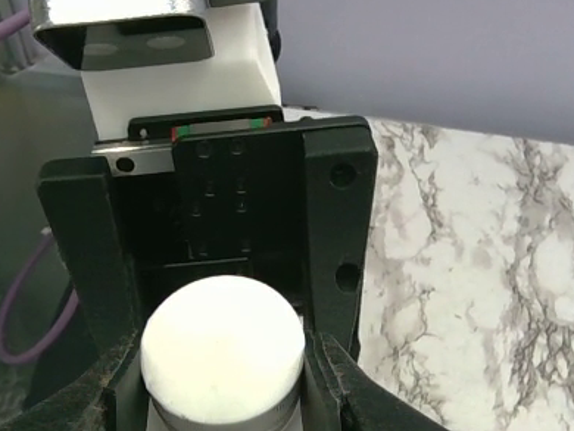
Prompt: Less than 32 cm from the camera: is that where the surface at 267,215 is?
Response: Yes.

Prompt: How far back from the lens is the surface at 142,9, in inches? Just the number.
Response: 5.4

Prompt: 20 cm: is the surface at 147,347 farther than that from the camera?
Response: No.

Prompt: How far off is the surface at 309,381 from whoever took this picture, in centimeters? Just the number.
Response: 10.9

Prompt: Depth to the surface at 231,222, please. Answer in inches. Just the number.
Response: 7.8

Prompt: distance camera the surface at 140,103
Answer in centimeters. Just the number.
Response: 18.4

